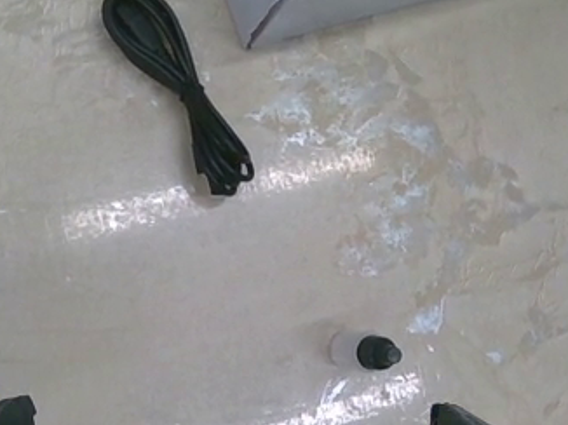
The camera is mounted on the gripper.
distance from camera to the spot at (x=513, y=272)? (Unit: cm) 39.2
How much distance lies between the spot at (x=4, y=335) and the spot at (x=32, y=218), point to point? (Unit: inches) 2.2
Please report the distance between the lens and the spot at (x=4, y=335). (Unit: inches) 11.9
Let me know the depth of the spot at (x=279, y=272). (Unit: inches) 13.7
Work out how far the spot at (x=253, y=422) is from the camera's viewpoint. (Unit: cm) 33.3
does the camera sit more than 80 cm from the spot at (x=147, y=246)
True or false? false
